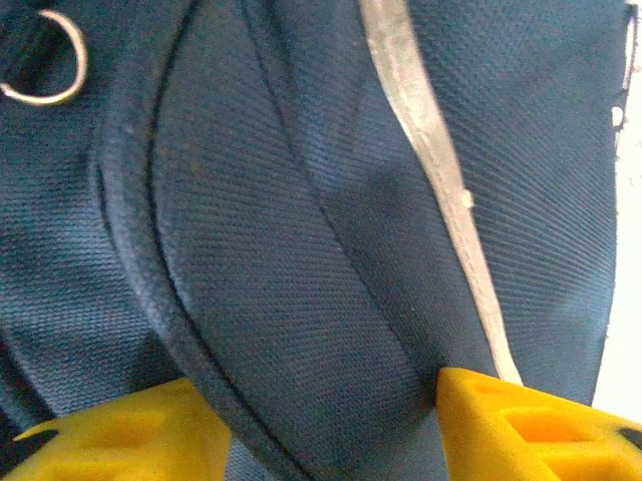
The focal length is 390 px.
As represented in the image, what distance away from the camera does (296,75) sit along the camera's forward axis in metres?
0.075

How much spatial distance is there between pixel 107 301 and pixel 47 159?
0.093 ft

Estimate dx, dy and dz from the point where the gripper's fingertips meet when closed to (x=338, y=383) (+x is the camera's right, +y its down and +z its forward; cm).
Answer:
(0.2, -0.5, -1.2)

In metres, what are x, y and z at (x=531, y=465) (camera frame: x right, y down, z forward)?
(0.029, 0.031, 0.054)

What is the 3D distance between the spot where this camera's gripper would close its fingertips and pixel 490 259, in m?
0.053

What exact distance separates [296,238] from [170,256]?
0.024m

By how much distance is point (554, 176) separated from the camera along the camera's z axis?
0.381 feet

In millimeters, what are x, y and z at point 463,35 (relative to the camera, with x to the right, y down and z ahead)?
(32, -45, 86)

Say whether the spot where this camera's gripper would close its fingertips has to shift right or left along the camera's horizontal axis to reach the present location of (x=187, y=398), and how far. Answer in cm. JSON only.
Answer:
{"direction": "left", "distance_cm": 2.7}

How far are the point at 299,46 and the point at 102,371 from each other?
75 millimetres

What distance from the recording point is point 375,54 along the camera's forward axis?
82 mm

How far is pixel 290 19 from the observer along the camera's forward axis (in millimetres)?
72

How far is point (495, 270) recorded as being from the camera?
105mm

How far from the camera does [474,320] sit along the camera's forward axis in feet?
0.338

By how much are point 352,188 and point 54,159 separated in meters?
0.057

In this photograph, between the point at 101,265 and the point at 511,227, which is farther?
the point at 511,227

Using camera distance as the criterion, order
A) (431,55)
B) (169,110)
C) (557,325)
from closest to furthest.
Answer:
1. (169,110)
2. (431,55)
3. (557,325)

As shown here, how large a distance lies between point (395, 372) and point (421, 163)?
48 mm

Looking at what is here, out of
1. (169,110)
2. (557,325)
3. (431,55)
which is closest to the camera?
(169,110)

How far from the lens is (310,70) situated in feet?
0.245

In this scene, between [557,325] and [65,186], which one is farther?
[557,325]

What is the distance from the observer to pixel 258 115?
0.072 m

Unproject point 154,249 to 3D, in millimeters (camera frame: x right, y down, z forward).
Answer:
(-25, 1, 61)

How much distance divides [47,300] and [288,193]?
1.99 inches

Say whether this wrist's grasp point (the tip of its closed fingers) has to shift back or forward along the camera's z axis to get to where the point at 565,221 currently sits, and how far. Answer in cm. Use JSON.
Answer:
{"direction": "forward", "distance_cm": 2.6}

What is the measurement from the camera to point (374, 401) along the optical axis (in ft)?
0.282

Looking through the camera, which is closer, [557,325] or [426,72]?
[426,72]
